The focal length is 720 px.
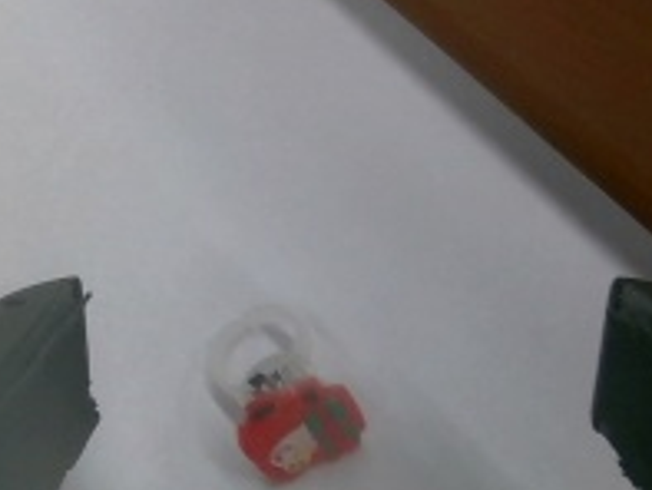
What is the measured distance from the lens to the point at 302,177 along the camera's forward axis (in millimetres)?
169

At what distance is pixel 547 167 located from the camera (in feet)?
0.567

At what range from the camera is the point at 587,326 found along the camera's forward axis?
0.153m

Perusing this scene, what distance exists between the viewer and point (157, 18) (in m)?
0.194

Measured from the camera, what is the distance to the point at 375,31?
0.635 ft

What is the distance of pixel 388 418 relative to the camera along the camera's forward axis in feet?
0.463

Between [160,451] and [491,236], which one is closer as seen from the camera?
[160,451]

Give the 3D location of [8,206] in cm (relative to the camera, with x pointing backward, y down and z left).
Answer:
(-16.3, -0.9, 7.4)

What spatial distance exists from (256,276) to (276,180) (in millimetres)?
26

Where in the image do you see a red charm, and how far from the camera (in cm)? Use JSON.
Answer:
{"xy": [286, 402], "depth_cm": 11.8}

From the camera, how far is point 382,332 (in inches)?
5.91

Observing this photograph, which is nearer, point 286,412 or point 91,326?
point 286,412

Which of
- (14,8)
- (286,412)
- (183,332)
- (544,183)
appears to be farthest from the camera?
(14,8)

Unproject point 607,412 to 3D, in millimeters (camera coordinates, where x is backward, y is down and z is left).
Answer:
(-95, 22, -36)

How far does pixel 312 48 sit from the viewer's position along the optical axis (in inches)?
7.48

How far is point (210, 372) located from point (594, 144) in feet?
0.322

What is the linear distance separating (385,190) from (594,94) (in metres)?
0.048

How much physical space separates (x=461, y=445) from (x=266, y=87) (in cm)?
9.9
